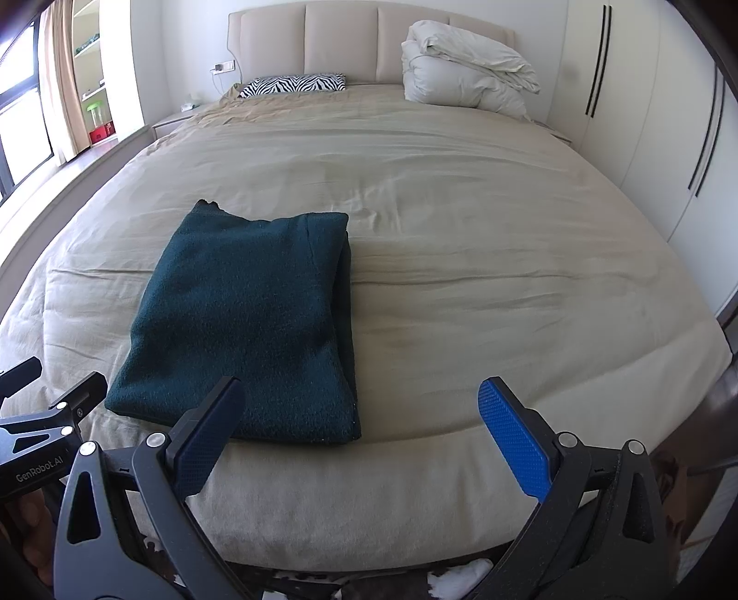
- Please tell me whether the point at 146,207 or the point at 404,76 is farther from the camera.
Options: the point at 146,207 | the point at 404,76
- the point at 404,76
- Would the point at 435,293 be farther from the viewpoint than the point at 578,223?
Options: No | Yes
- No
- Any idea how far the point at 404,76 is from the point at 229,315?
Options: 97.3 cm | 172.2 cm
- 172.2 cm
